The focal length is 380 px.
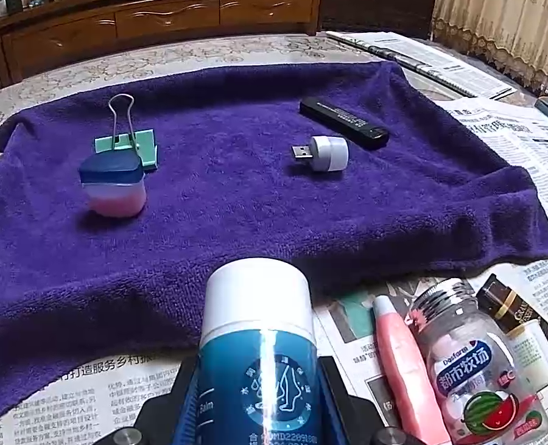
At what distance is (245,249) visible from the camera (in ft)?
0.481

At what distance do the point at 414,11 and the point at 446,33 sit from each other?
290 mm

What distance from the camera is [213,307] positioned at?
0.352ft

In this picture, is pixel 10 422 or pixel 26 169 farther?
pixel 26 169

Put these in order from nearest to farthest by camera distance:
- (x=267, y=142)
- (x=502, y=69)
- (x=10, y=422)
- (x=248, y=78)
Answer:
1. (x=10, y=422)
2. (x=267, y=142)
3. (x=248, y=78)
4. (x=502, y=69)

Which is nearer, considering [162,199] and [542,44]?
[162,199]

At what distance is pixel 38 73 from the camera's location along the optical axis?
1.596 m

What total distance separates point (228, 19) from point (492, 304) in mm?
2105

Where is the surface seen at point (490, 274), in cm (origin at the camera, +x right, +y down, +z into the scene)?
(12.3, 2.6, 18.6)

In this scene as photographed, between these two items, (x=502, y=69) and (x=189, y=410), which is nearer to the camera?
(x=189, y=410)

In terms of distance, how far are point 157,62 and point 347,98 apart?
0.805 feet

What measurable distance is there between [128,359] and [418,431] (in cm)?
12.4

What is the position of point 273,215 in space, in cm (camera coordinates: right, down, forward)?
(-0.1, -0.4, 21.3)

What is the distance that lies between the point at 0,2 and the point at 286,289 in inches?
87.36

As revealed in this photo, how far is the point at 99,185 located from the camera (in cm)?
18.7

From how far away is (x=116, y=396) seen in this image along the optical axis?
132 mm

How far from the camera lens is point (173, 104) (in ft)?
0.969

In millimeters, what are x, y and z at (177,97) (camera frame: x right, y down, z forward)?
(-79, -106, 294)

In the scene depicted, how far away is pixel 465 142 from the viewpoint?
25.9 cm

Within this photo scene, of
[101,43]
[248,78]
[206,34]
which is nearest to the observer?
[248,78]

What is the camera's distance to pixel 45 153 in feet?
0.777

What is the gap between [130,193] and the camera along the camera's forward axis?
194 millimetres
